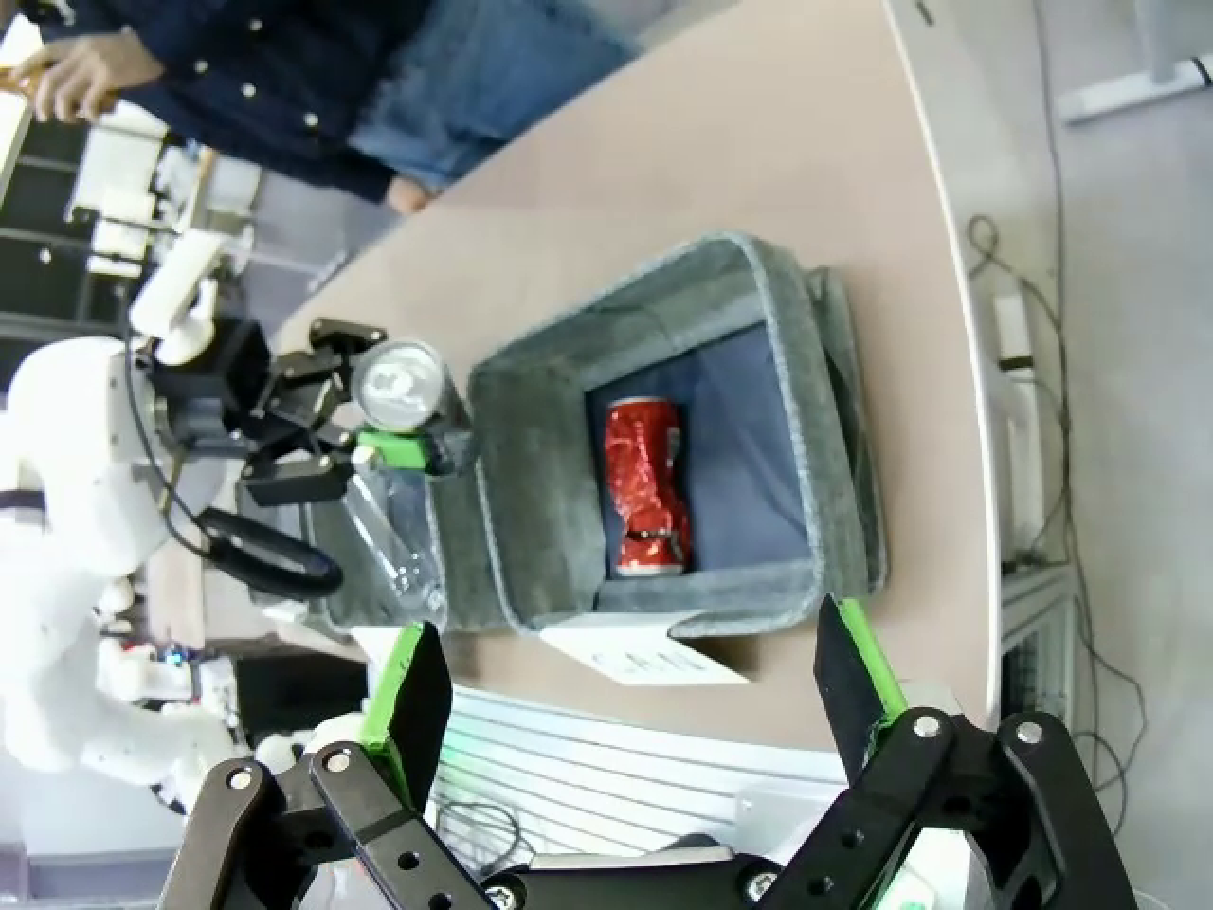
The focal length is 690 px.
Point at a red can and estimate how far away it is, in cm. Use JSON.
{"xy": [645, 484], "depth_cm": 48.9}
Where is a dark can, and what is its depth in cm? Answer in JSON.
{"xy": [402, 385], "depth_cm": 36.5}
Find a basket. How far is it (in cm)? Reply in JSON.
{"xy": [552, 493], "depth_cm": 58.3}
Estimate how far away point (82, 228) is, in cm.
404.0
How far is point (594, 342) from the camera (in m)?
0.522
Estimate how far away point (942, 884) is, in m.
0.445
